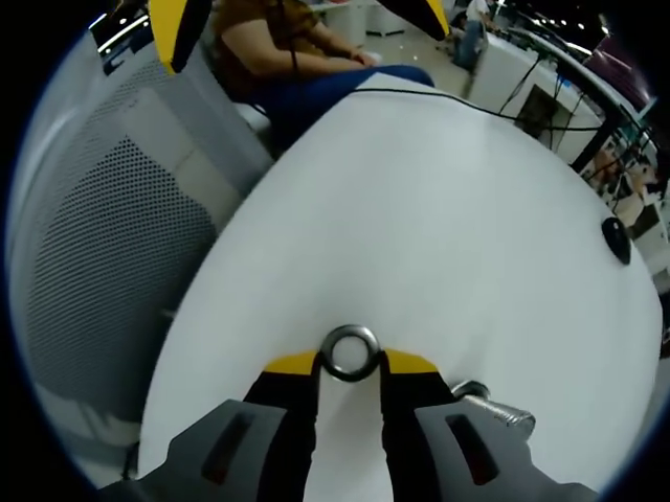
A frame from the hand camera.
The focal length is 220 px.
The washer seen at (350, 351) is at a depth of 12 cm.
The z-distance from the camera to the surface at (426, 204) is 16 cm.
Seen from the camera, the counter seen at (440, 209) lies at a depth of 16 cm.
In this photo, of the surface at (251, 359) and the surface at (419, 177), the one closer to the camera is the surface at (251, 359).
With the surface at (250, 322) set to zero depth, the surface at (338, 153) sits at 5 cm.
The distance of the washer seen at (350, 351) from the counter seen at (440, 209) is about 12 cm.
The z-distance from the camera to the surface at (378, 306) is 13 cm.
